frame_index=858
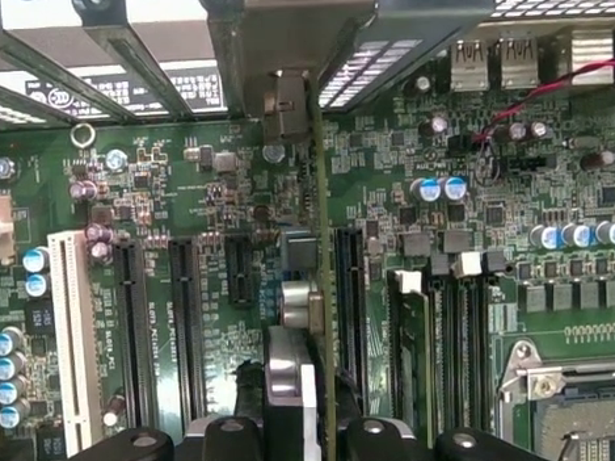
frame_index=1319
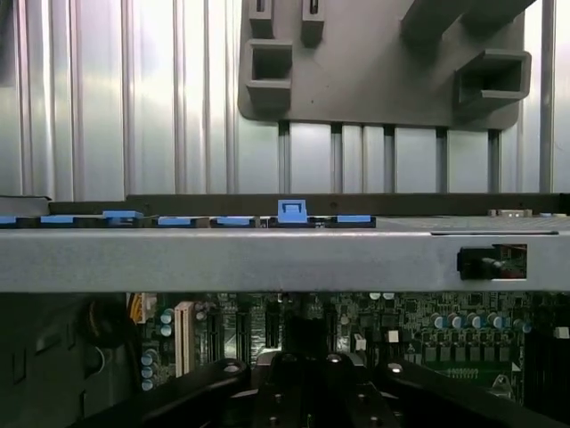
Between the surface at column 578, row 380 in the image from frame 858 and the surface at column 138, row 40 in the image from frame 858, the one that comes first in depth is the surface at column 138, row 40 in the image from frame 858.
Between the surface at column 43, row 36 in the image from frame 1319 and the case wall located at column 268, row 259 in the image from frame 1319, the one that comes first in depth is the case wall located at column 268, row 259 in the image from frame 1319.
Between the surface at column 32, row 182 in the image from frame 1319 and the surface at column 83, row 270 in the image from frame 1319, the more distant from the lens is the surface at column 32, row 182 in the image from frame 1319.
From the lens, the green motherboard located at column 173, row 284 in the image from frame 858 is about 190 millimetres away.
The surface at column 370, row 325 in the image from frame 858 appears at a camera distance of 200 millimetres.
